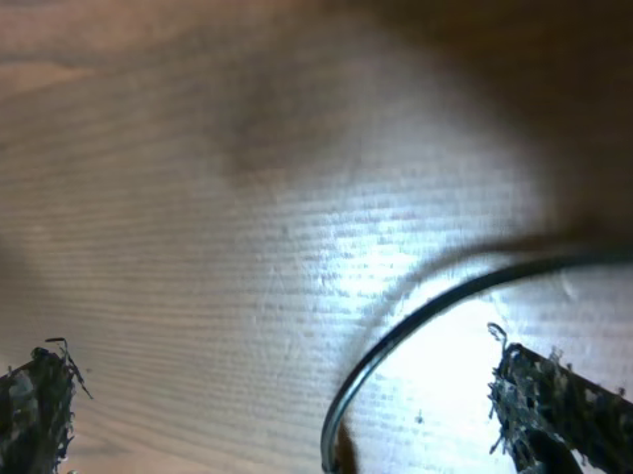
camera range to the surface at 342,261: 13.1 centimetres.
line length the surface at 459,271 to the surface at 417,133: 3.9 centimetres.
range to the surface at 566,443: 8.1 centimetres.
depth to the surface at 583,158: 10.1 centimetres.
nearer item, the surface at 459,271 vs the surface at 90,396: The surface at 459,271.
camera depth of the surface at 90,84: 13.5 centimetres.
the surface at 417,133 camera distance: 11.0 centimetres.
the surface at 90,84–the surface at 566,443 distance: 15.8 centimetres.
